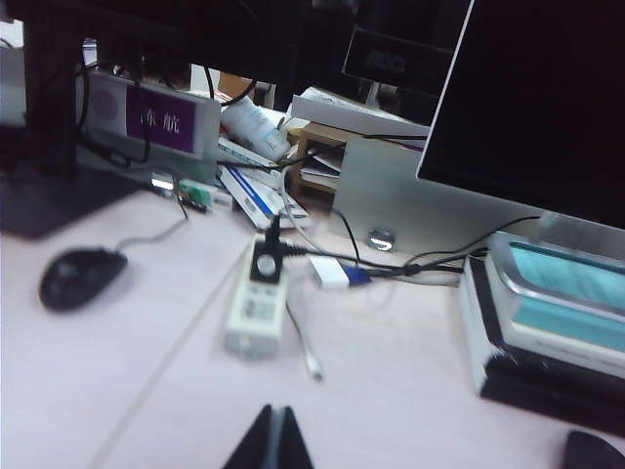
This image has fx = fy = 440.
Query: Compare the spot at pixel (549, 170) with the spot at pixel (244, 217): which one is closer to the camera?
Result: the spot at pixel (549, 170)
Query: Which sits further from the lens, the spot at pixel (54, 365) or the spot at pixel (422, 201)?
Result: the spot at pixel (422, 201)
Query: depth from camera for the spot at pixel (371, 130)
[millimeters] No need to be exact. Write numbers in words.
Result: seven hundred eighty-four millimetres
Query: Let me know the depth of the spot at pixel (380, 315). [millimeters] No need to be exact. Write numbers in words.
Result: five hundred fifty-five millimetres
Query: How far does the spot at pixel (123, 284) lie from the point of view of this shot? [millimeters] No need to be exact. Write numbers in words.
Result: five hundred fourteen millimetres
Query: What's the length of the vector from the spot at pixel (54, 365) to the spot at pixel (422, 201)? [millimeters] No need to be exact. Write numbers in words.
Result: five hundred five millimetres
